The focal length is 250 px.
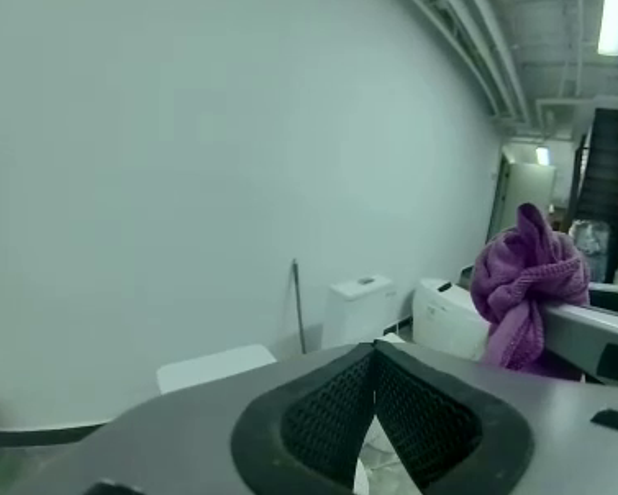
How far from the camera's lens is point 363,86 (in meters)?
1.221

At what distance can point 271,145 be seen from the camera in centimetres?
105.8

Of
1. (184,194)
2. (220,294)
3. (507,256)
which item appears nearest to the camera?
(507,256)

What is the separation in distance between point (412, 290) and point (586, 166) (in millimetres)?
3336

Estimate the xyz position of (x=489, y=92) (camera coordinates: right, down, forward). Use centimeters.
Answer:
(187.2, -166.3, 190.0)

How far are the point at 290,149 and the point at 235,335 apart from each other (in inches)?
36.56

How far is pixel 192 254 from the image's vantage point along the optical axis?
100.9 centimetres

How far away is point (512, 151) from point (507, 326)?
5039 millimetres

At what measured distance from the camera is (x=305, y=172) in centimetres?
119.4

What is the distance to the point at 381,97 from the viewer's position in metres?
1.316

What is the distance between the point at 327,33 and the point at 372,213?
1.084 metres

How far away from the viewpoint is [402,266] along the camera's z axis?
1926 millimetres

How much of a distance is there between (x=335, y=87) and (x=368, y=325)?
1242 mm

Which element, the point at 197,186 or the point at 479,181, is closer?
the point at 197,186

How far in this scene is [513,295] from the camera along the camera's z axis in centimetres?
10.9

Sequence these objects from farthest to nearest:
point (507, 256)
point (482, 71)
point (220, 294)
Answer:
point (482, 71), point (220, 294), point (507, 256)

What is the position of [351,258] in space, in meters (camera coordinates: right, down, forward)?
(0.264, 0.070, 1.543)

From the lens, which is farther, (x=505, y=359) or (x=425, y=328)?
(x=425, y=328)

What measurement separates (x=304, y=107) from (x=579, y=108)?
10.771 ft

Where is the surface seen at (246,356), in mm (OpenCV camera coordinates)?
(-244, 413, 930)

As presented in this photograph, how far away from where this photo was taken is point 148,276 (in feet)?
3.037

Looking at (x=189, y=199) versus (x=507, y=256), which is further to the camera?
(x=189, y=199)

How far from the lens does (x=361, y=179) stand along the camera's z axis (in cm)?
141.2
